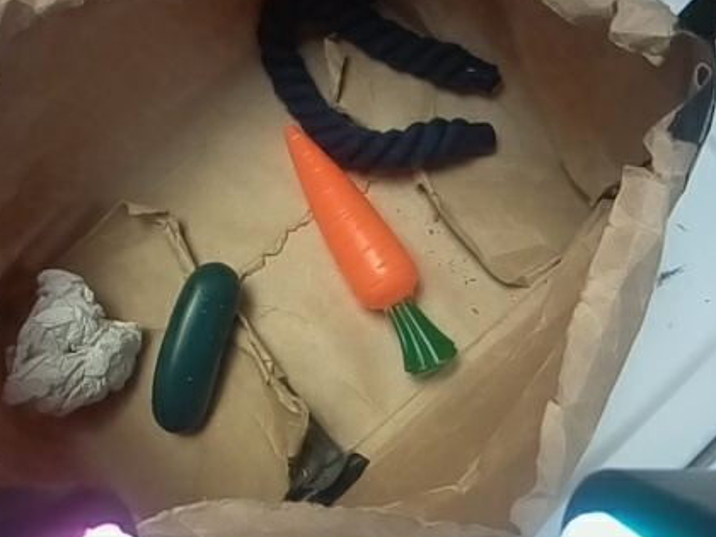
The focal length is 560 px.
Operator: What's the distance to pixel (62, 384) from the camera position?
Robot: 21.1 centimetres
Operator: how far apart pixel (195, 191) and pixel (60, 86)
Robot: 7.7 centimetres
Operator: Estimate the distance between the camera and pixel (677, 352).
Robot: 23.7 centimetres
Operator: Depth comparison between pixel (195, 191) and pixel (60, 86): which is farther?
Robot: Pixel (195, 191)
Operator: how far away is pixel (173, 0) from the camera in this shot
Robot: 20.8 centimetres
Operator: What's the distance to pixel (413, 425) from the camera position?
Robot: 23.0 centimetres
